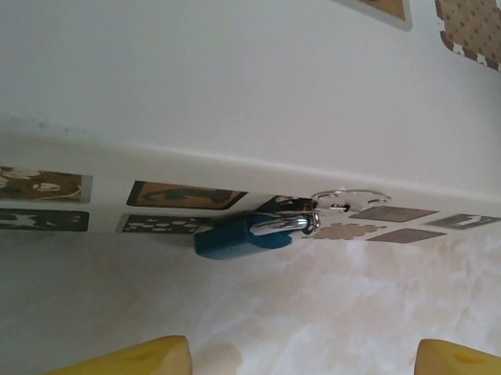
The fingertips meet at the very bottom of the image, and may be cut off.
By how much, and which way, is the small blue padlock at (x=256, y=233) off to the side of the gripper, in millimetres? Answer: left 14
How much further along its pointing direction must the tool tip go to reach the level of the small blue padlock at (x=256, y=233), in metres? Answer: 0.029
